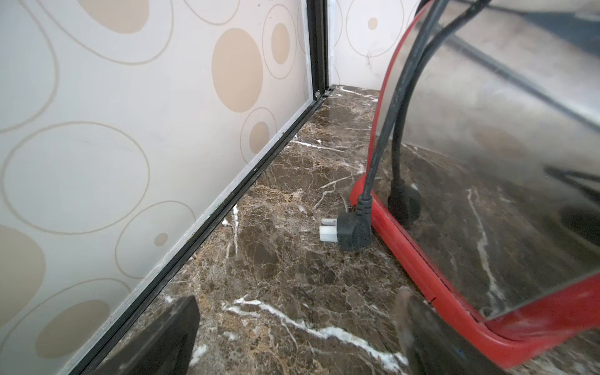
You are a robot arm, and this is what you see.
Question: distance camera the spot at [74, 185]
(Unit: centimeters) Just the number.
Answer: 19

Question: distance camera the spot at [514, 265]
(Unit: centimeters) Just the number.
Answer: 11

Question: distance camera the spot at [352, 163]
(Unit: centimeters) Just the number.
Answer: 31

Question: distance camera the spot at [107, 230]
(Unit: centimeters) Just the number.
Answer: 23

Question: distance camera the spot at [465, 242]
(Unit: centimeters) Just the number.
Answer: 13

Question: distance camera the spot at [341, 339]
(Unit: centimeters) Just the number.
Answer: 18

